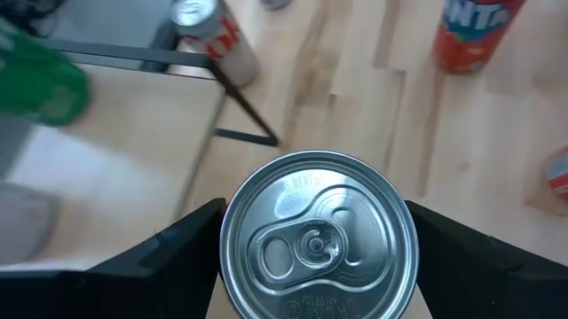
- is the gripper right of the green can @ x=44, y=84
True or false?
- True.
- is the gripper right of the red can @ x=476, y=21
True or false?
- False.
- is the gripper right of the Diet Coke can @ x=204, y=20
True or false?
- True.
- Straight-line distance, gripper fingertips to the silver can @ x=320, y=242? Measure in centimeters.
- About 2.6 centimeters from the silver can @ x=320, y=242.
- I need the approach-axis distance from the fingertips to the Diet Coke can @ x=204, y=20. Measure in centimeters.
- Around 24.4 centimeters to go.
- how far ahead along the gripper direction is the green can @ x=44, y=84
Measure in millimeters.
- I'd say 144 millimeters.
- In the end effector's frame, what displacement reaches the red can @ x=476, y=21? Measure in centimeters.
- Measured from the fingertips in gripper coordinates, the red can @ x=476, y=21 lies 16.6 centimeters to the right, 8.8 centimeters up and 19.9 centimeters forward.
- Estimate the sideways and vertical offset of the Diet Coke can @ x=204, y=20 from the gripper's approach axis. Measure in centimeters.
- The gripper should go 9.9 centimeters to the left and 9.4 centimeters up.
